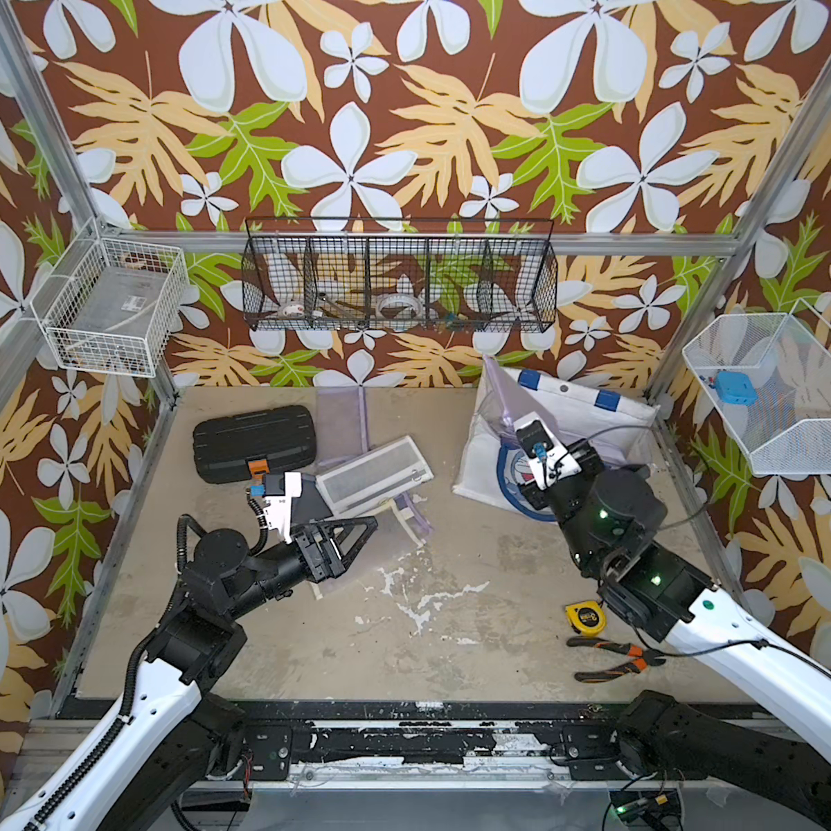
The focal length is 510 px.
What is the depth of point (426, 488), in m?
1.057
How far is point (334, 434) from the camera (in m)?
1.148
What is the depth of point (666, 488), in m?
1.066
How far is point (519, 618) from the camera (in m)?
0.893
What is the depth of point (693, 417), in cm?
113.4
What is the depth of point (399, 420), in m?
1.180
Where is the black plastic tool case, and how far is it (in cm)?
(260, 444), 107.1 cm
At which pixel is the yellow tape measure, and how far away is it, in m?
(581, 622), 0.854 m
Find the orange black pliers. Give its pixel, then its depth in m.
(638, 658), 0.842 m
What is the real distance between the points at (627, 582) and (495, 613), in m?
0.412
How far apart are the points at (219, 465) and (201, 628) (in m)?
0.503
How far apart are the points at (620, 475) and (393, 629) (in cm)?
51.7
